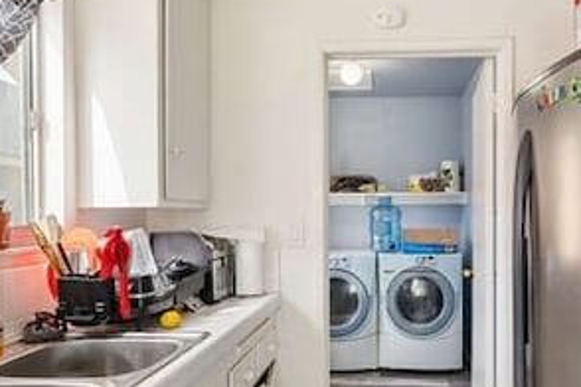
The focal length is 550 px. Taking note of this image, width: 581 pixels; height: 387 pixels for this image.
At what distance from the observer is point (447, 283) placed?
13.6 ft

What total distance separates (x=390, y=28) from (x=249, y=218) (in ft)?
3.44

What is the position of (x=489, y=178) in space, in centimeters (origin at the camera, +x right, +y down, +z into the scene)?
(91, -6, 243)

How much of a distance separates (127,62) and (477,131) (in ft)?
5.37

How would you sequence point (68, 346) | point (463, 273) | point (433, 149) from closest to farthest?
point (68, 346), point (463, 273), point (433, 149)

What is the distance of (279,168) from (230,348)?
1.01 metres

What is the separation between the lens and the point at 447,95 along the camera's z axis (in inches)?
187

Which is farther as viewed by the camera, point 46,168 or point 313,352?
point 313,352

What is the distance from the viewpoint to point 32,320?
1.80 meters

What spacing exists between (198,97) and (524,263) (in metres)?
1.48

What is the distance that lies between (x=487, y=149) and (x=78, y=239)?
1711 millimetres

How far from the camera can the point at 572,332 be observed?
147 cm

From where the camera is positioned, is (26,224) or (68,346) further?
(26,224)

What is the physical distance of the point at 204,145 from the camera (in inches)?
98.3

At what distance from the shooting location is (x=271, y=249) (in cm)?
251

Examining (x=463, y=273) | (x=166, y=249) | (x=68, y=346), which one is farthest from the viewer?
(x=463, y=273)

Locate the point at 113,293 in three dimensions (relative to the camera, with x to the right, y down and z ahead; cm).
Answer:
(-51, 30, 169)

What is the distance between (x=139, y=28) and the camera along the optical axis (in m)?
2.09

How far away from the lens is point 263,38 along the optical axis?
8.37 feet

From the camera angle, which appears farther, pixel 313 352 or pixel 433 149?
pixel 433 149

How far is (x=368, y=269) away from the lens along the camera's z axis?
427 cm

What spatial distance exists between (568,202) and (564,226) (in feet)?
0.25

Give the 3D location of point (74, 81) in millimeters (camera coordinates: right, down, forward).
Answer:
(-753, -392, 2113)
